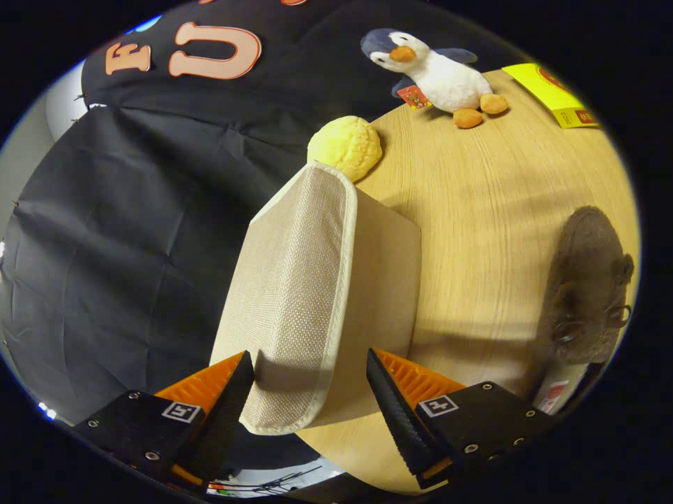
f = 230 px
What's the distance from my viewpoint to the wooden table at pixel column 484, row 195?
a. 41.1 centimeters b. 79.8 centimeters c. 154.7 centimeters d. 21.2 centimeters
d
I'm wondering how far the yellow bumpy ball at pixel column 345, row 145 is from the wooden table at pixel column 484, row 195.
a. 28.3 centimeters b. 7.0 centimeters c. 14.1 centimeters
a
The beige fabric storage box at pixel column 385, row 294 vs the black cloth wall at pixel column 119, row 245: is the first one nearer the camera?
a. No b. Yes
b
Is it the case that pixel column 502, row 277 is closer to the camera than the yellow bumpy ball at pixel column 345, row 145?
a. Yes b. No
a
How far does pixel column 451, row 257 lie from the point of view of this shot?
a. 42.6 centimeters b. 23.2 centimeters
b
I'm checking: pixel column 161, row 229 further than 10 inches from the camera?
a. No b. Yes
b
